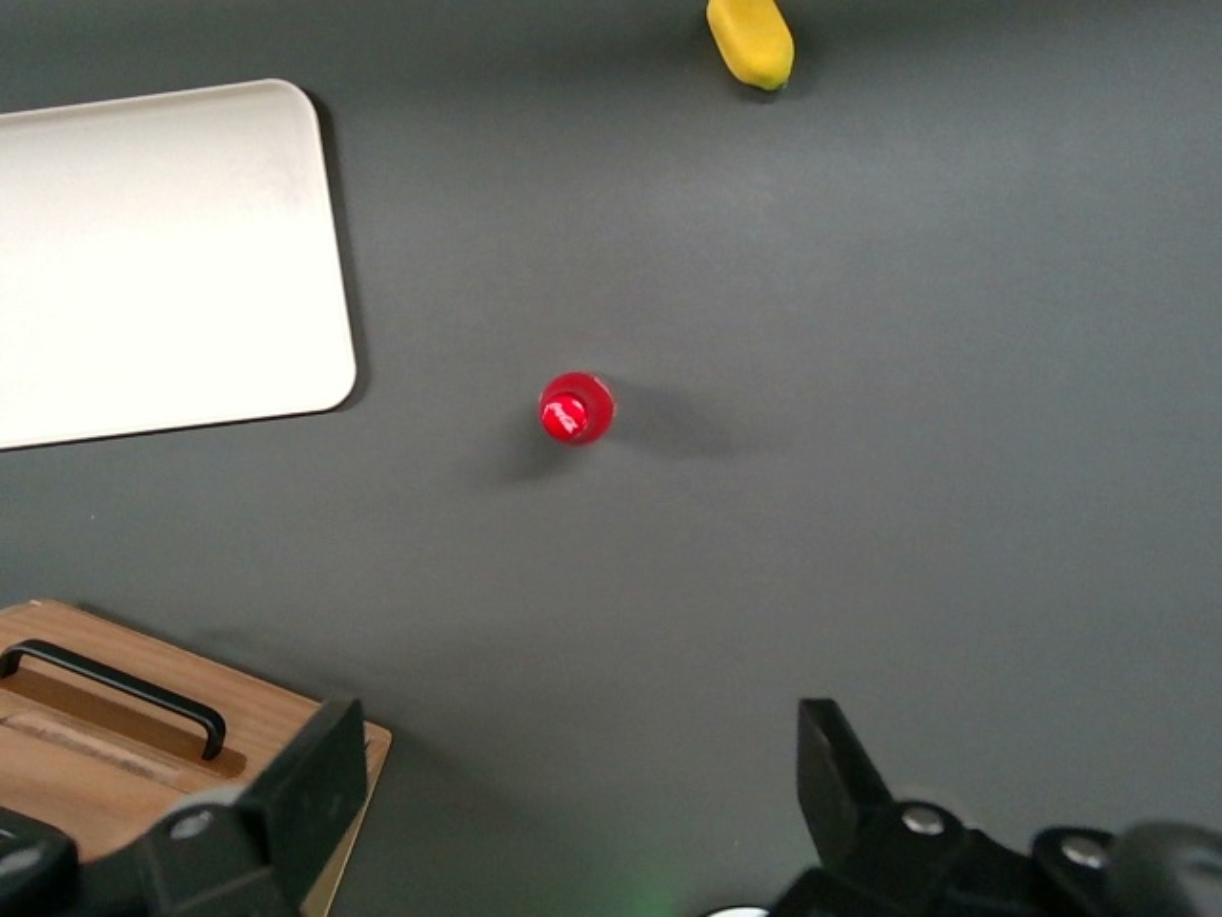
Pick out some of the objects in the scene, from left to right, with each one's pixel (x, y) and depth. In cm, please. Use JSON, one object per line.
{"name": "wooden box", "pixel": [86, 759], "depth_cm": 49.6}
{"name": "white tray", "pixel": [170, 260], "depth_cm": 61.8}
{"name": "red bottle", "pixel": [575, 407], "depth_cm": 47.2}
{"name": "yellow fruit", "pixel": [753, 39], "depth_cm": 55.2}

